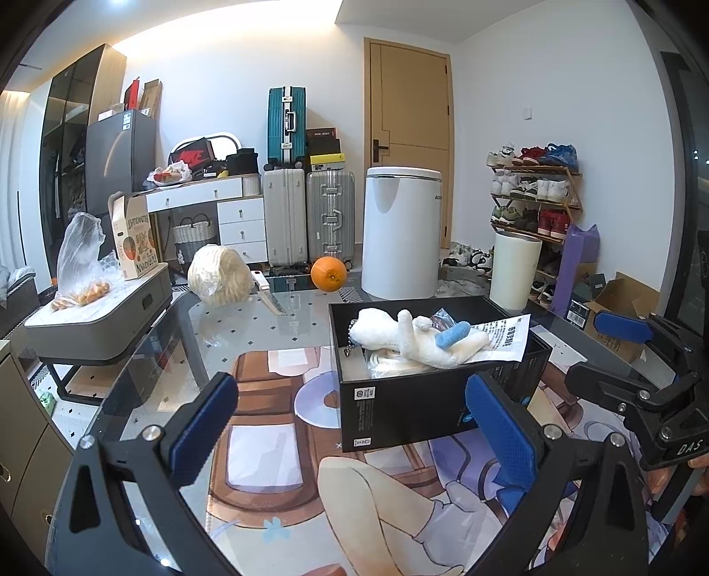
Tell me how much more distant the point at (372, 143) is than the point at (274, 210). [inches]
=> about 15.3 inches
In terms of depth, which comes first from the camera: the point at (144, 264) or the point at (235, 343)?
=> the point at (235, 343)
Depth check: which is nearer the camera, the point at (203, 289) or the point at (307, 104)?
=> the point at (203, 289)
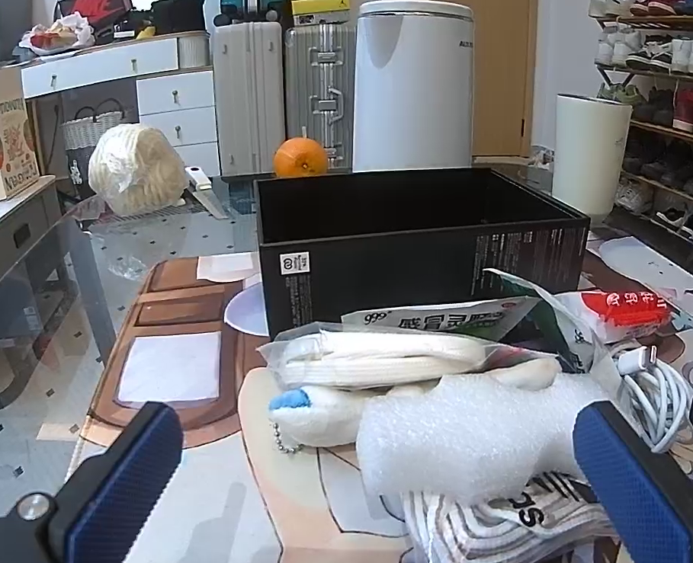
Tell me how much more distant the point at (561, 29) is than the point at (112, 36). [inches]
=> about 17.5 inches
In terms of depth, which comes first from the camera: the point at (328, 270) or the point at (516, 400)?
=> the point at (516, 400)
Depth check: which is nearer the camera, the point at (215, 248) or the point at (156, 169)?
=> the point at (215, 248)
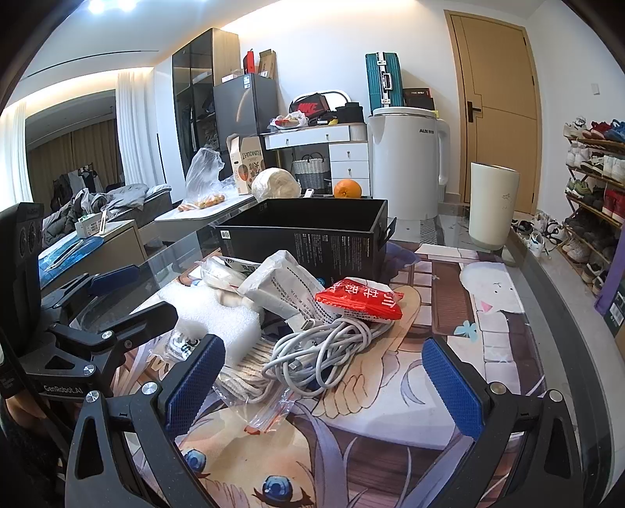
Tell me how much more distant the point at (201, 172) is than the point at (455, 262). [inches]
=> about 31.2 inches
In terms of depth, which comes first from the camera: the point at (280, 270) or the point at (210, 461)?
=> the point at (210, 461)
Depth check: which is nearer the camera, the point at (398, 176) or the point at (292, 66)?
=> the point at (398, 176)
